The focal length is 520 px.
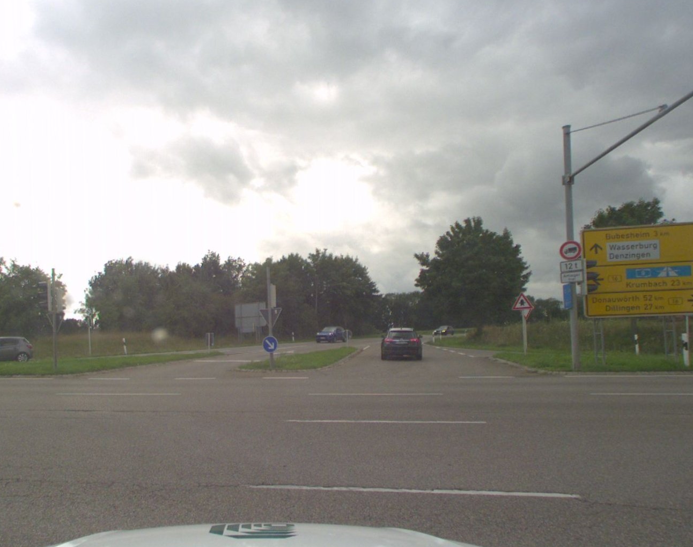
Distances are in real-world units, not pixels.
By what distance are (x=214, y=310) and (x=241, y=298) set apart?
842cm

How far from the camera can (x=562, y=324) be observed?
39303mm

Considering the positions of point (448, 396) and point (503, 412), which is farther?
point (448, 396)

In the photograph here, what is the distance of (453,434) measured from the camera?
7358mm

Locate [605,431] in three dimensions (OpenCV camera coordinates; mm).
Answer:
(3400, 2154, 7696)

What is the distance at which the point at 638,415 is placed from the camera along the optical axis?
29.7 ft

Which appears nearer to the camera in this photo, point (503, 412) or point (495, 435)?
point (495, 435)

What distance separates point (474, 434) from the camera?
733 centimetres

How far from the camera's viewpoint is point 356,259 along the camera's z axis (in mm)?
78220

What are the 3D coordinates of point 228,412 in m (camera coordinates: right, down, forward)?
(-2.17, 2.48, 9.02)

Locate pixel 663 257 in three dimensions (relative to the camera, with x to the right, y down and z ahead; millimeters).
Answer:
(9454, -366, 18466)

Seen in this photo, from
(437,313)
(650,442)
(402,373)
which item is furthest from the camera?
(437,313)

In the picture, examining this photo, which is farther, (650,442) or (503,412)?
(503,412)

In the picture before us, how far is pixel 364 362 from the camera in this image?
22.2 meters

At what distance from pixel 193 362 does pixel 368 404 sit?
15.6 metres

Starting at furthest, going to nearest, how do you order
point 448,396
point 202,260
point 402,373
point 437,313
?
point 202,260 → point 437,313 → point 402,373 → point 448,396

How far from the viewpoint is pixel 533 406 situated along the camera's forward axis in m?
9.87

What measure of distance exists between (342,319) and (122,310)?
118 ft

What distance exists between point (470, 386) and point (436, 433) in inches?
242

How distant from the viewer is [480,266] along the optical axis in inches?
1877

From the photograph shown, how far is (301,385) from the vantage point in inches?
529

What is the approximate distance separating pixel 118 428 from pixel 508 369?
46.1 ft

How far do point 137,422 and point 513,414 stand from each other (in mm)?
6144
